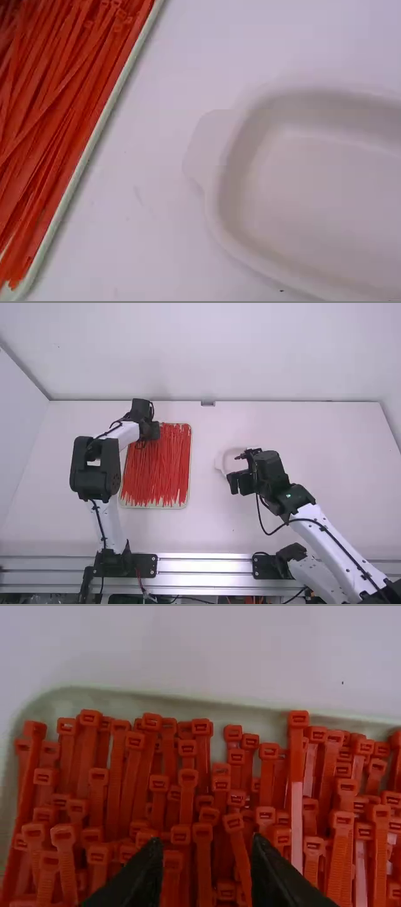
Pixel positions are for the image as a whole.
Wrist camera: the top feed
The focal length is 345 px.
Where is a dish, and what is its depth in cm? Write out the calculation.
Position in the image: (347, 203)
Edge pixels: (322, 299), (367, 95)
Size in pixels = √((367 - 322)² + (299 - 95)²) = 209 px
Real size ≈ 14.4 cm
Distance from the camera = focal length · real size / size in pixels = 345 · 14.4 / 209 = 23.8 cm
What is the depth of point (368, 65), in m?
0.288
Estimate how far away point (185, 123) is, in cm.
30.2
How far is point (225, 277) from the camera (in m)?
0.259
